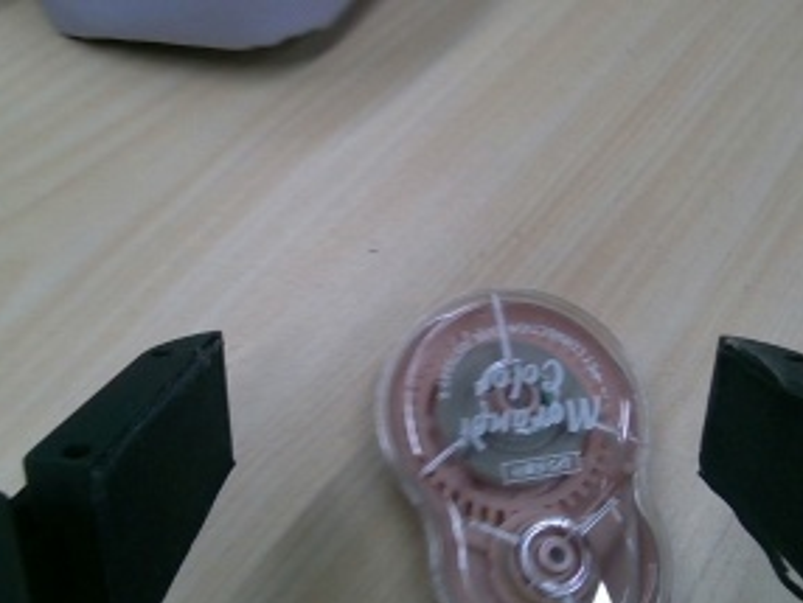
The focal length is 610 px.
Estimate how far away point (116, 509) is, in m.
0.064
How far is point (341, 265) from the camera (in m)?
0.148
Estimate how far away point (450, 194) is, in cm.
15.9
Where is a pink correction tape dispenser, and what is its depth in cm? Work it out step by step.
Pixel: (509, 405)
Endpoints: (412, 499), (640, 473)
Size in the image = √((640 - 412)² + (499 - 473)²) = 229 px
Actual size ≈ 4.3 cm
Depth = focal length × actual size / size in the image = 610 × 4.3 / 229 = 11.5 cm
